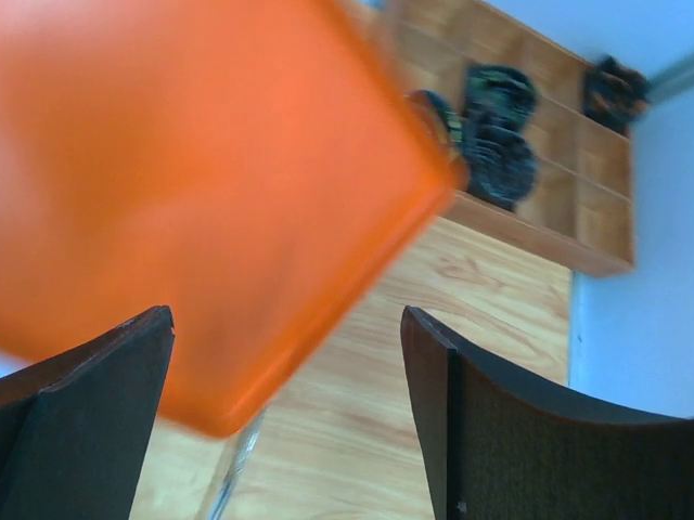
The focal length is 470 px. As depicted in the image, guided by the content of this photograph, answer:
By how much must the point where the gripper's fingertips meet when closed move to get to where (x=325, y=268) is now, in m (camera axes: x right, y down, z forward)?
(0.008, -0.014, 0.107)

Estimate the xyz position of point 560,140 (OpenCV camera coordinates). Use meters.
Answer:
(0.252, -0.143, 0.578)

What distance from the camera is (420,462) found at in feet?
1.403

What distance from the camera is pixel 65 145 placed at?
0.174m

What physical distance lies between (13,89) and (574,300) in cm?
57.8

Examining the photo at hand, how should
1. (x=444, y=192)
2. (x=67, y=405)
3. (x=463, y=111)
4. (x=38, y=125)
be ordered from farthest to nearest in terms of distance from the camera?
(x=463, y=111), (x=444, y=192), (x=38, y=125), (x=67, y=405)

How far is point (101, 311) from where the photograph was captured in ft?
0.656

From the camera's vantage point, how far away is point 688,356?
500 millimetres

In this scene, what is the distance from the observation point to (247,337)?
243 mm

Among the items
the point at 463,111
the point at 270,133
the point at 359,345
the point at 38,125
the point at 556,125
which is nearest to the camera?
the point at 38,125

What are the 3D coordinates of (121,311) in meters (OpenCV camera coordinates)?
(-0.103, 0.024, 0.204)

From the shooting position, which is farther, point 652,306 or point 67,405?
point 652,306

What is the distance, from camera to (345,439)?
402 millimetres

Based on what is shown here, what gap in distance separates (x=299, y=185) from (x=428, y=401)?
0.463 ft

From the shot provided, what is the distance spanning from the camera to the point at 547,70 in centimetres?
58.6

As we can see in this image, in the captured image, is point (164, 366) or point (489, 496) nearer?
point (489, 496)

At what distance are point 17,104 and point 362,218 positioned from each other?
6.53 inches

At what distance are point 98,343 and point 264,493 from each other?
0.305 metres

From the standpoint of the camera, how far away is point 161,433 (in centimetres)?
33.8

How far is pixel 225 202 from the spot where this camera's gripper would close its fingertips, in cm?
8.9

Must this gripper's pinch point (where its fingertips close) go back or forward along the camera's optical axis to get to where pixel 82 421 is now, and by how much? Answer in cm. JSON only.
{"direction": "back", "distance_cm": 6.2}

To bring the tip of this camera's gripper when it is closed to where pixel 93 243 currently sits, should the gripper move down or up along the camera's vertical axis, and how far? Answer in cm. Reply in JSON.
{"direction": "up", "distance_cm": 2.6}

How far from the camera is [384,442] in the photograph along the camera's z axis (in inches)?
16.40

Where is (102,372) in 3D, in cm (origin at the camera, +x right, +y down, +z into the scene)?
(-5.2, 2.4, 9.4)

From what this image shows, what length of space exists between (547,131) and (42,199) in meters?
0.560

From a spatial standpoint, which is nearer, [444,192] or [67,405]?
[67,405]

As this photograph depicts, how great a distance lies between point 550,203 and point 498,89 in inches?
5.44
